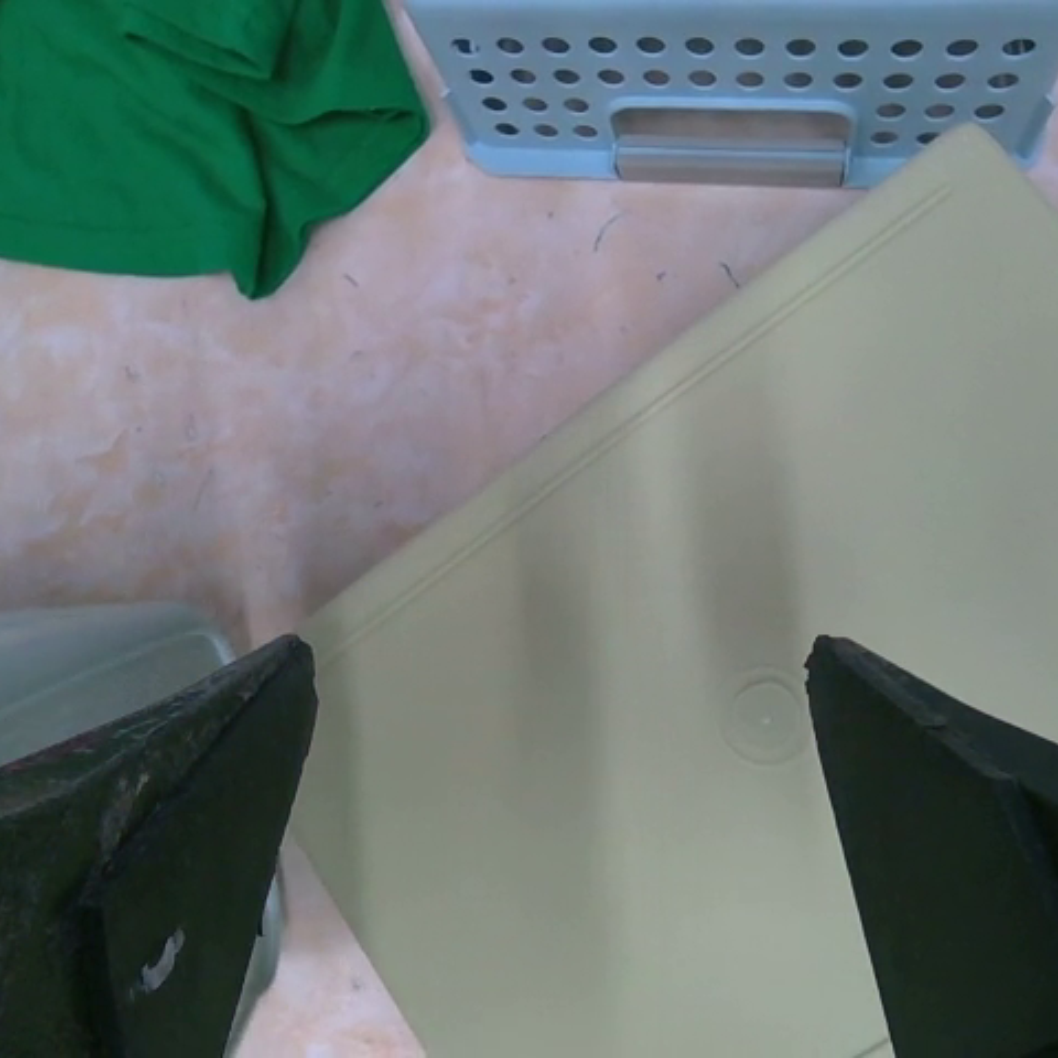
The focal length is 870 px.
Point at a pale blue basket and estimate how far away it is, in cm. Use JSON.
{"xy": [556, 82], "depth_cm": 27.7}
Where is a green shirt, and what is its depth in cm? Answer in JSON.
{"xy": [139, 137], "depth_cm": 34.8}
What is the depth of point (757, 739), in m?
0.222
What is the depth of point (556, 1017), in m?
0.230
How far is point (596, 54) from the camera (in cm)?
26.0
